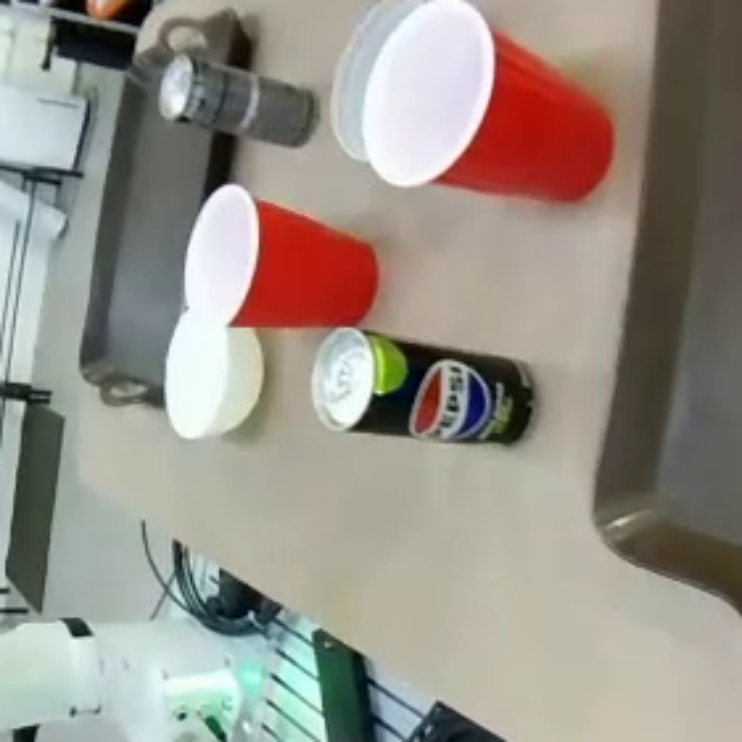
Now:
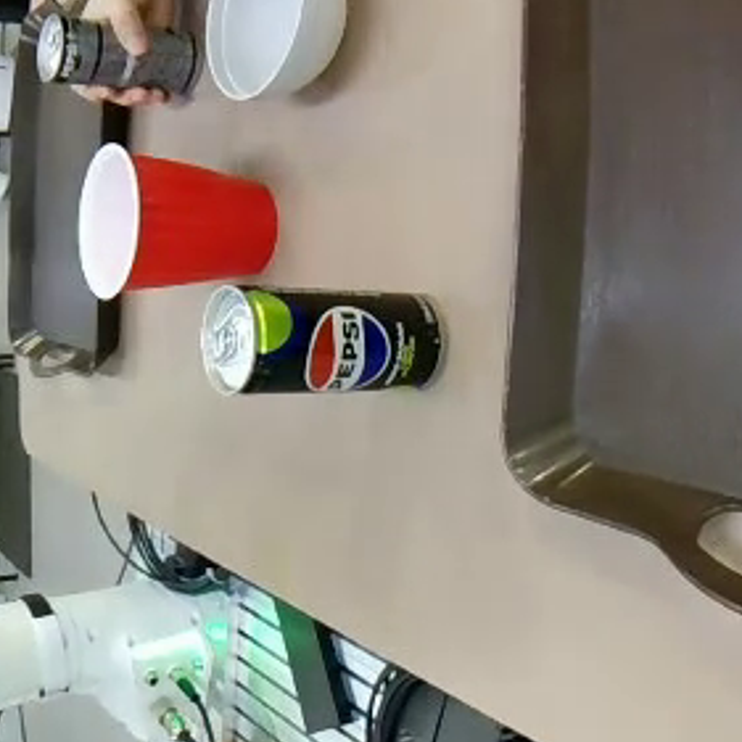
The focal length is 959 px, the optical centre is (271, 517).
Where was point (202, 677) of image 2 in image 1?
[229, 717]
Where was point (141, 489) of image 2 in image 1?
[207, 519]
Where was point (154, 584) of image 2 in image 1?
[191, 621]
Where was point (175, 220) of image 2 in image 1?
[287, 265]
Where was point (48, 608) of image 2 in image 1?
[88, 631]
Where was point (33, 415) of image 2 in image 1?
[93, 442]
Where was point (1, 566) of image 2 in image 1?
[12, 598]
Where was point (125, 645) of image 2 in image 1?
[158, 677]
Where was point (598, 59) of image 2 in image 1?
[710, 161]
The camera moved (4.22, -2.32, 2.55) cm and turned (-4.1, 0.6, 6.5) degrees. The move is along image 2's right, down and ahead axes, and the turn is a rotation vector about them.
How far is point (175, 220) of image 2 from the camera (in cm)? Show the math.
Match in image 1: (287, 265)
Lens distortion: too large to triangulate
Depth ~ 55.8 cm
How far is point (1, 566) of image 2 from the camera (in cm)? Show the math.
Match in image 1: (12, 598)
Lens distortion: too large to triangulate
Depth ~ 489.0 cm
